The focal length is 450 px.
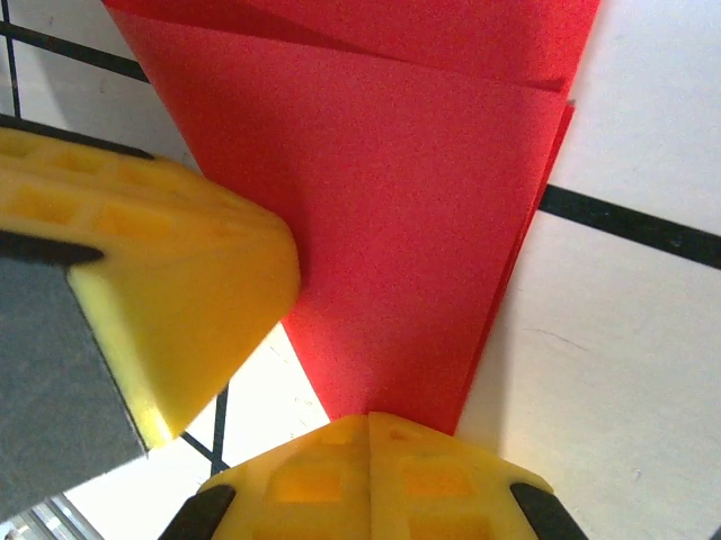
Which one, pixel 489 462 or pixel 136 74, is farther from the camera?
pixel 136 74

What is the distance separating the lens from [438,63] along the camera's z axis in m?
0.066

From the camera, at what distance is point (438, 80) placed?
66 millimetres

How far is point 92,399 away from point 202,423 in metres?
0.070

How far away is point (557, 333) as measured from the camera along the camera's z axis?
0.068 metres

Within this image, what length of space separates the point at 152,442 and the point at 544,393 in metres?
0.064

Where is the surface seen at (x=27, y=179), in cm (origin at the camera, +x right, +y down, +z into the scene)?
(-5.1, -1.5, 6.8)

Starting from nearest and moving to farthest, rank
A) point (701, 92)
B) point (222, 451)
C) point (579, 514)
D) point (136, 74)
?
point (701, 92) → point (579, 514) → point (136, 74) → point (222, 451)

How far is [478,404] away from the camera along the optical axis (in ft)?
0.259

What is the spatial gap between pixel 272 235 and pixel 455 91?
3.9 cm

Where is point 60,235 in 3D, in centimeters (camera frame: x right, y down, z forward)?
(-4.0, -0.5, 5.9)

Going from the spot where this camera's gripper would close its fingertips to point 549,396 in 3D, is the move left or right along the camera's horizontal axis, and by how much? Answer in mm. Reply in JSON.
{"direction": "right", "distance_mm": 29}

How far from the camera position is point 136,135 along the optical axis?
0.111 metres

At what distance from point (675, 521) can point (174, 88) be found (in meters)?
0.119

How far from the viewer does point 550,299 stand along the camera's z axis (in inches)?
2.67

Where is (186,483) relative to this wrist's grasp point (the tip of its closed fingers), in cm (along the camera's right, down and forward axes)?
(-5.8, 3.3, 4.9)

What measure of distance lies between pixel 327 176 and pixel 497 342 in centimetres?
4.1

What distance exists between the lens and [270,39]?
80 millimetres

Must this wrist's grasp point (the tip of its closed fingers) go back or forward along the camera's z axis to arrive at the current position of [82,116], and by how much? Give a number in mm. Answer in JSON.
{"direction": "forward", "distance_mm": 28}

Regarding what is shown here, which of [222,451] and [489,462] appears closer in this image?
[489,462]

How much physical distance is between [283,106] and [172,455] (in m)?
0.118

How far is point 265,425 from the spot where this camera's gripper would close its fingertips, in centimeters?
3.3

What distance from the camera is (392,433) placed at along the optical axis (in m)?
0.081

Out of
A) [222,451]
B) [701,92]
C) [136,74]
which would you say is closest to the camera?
[701,92]

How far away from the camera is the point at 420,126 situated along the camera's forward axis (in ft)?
0.227

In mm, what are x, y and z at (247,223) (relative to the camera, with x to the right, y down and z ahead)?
(-20, -9, 81)

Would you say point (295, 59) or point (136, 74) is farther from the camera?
point (136, 74)
